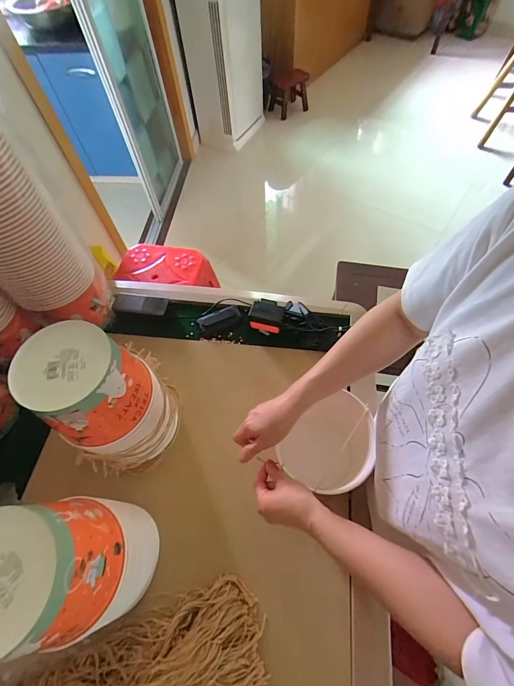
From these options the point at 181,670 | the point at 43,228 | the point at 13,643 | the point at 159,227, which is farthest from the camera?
the point at 159,227

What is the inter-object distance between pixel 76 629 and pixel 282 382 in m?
0.511

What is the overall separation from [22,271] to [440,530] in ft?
2.376

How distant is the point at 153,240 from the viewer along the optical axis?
2.259 meters

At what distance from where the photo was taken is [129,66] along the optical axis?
1.689 m

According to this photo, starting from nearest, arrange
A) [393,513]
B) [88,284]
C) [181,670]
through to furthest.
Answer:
[393,513] < [181,670] < [88,284]

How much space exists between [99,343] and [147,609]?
0.425 meters

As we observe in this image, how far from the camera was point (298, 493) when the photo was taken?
44.1 centimetres

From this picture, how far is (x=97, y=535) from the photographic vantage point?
394mm

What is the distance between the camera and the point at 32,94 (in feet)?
3.249

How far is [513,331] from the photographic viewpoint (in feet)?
0.844

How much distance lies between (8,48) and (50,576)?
4.182 feet

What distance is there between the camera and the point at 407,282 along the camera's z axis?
43.5 cm

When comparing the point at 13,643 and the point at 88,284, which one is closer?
the point at 13,643

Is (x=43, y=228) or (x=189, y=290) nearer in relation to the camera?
(x=43, y=228)

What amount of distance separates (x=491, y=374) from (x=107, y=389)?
42.2 centimetres

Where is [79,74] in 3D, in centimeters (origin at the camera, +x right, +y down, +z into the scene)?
(-94.8, -142.9, 173.6)

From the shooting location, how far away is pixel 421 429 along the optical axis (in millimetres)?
345

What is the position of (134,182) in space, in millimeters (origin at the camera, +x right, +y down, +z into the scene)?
(-825, -1075, 2187)

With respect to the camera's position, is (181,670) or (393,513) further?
(181,670)

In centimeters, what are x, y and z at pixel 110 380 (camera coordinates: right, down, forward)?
(-19.3, 4.9, 42.8)

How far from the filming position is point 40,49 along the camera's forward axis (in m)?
1.689

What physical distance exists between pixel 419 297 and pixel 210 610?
1.782 feet
